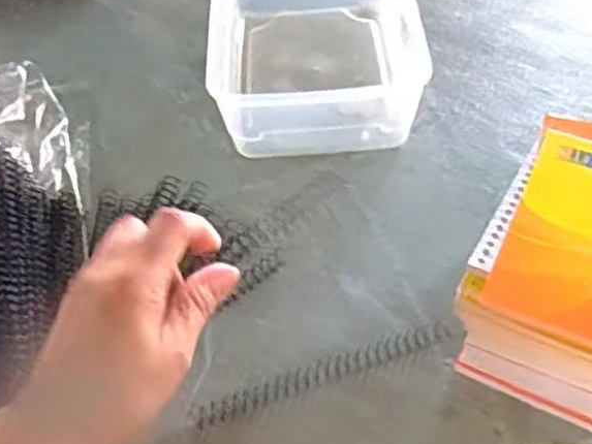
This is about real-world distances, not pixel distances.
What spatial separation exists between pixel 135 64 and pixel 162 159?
13.3 cm

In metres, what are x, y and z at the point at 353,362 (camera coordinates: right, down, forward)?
(0.034, 0.083, 0.459)

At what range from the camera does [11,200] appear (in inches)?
19.42

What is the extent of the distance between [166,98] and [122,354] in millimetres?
344

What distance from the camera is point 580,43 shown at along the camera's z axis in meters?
0.661

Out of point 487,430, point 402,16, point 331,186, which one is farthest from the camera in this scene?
point 402,16

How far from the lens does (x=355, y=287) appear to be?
0.497 meters

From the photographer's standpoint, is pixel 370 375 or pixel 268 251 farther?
pixel 268 251

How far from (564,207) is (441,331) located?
0.354 feet

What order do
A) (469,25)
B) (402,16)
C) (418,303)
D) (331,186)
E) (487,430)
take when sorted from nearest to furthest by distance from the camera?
(487,430), (418,303), (331,186), (402,16), (469,25)

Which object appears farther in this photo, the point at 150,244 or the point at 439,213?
the point at 439,213

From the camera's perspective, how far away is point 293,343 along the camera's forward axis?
18.63 inches

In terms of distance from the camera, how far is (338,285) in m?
0.499

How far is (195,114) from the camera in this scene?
626 mm

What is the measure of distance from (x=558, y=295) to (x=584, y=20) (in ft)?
1.339

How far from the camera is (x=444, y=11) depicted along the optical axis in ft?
2.317

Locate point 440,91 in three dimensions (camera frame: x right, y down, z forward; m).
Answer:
(0.117, -0.106, 0.619)

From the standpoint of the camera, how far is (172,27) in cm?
70.5

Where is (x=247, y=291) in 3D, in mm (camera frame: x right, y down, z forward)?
(-31, 44, 497)

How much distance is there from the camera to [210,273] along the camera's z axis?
382 millimetres

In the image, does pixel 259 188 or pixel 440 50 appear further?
pixel 440 50

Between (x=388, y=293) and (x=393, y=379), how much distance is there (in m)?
0.062

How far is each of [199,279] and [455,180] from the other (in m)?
0.245
